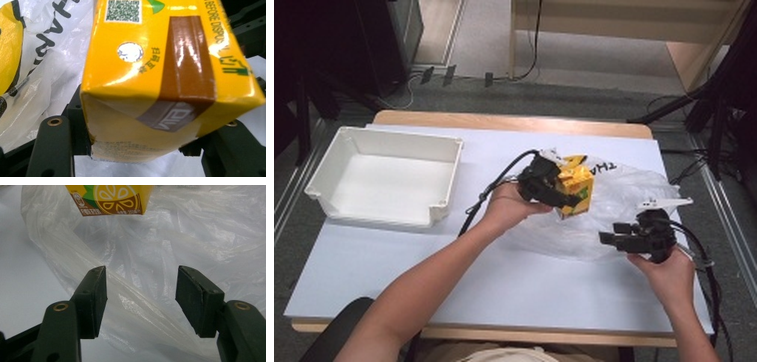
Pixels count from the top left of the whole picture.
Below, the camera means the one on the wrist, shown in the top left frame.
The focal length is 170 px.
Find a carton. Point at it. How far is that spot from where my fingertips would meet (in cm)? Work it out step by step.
Where the fingertips would meet: at (128, 94), depth ≈ 11.2 cm
Carton: at (166, 75), depth ≈ 4.7 cm
Forward = object depth - fingertip depth = 4.7 - 11.2 = -6.5 cm
Right of the fingertips ≈ 0.5 cm
Down from the fingertips ≈ -0.6 cm
Distance = sqrt(forward^2 + right^2 + down^2) = sqrt((-6.5)^2 + 0.5^2 + (-0.6)^2) = 6.5 cm
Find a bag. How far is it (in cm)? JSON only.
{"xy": [5, 68], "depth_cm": 13.1}
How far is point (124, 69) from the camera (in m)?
0.047
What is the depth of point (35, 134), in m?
0.146
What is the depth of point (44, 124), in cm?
7.2
